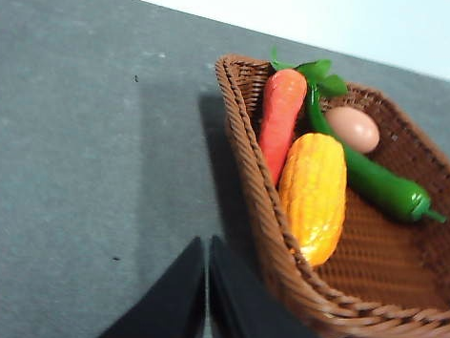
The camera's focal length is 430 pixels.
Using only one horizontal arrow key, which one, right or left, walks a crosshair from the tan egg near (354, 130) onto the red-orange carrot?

left

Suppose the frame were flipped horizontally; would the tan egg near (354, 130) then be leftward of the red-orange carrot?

yes

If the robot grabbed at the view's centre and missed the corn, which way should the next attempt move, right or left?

right

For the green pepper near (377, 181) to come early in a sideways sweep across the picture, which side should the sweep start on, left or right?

right

